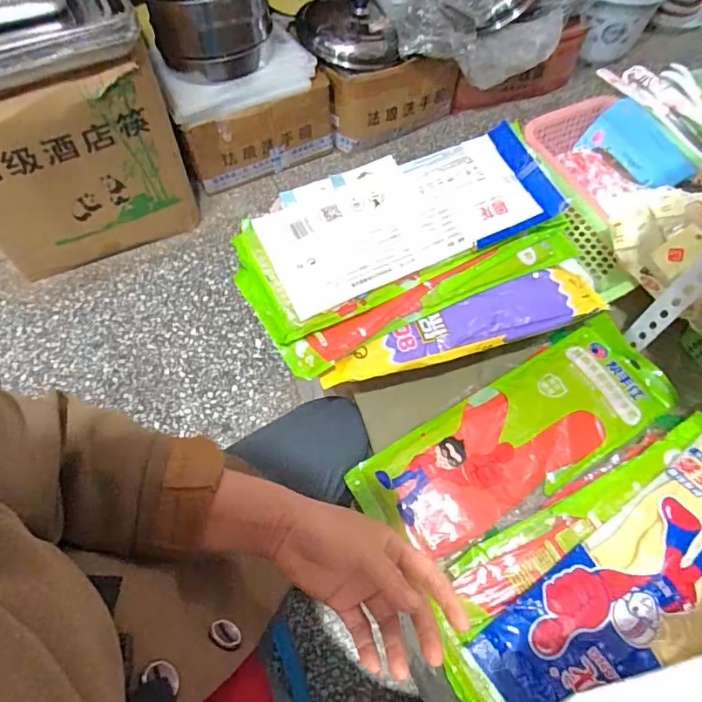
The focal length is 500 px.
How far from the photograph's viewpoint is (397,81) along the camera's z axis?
141.8 cm

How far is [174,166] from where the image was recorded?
123.2cm

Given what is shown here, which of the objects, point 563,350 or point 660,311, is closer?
point 660,311

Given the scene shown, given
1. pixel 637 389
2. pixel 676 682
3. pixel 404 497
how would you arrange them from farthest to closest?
pixel 637 389
pixel 404 497
pixel 676 682

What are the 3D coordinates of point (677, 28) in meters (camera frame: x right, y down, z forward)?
(1.368, -1.355, 2.168)

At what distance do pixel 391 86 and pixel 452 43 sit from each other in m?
0.19

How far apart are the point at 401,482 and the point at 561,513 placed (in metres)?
0.18

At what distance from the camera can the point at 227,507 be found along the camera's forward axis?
376 millimetres

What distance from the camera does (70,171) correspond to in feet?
3.56

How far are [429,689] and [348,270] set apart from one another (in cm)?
55.7

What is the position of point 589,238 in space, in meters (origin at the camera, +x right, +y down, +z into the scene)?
(0.355, -0.168, 0.761)

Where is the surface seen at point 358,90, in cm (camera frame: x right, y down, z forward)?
(2.0, -73.3, 141.9)

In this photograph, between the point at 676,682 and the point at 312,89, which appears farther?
the point at 312,89

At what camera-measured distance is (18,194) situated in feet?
3.53

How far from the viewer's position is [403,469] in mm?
624

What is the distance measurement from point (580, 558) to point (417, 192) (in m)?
0.46

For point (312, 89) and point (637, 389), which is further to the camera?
point (312, 89)

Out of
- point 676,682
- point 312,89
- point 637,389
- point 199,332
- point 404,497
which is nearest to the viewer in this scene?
point 676,682

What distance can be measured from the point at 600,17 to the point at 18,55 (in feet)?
5.86

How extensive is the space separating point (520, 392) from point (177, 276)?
984 millimetres

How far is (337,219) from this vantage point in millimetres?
598

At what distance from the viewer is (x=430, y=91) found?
152.1 cm

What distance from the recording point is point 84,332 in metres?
1.24
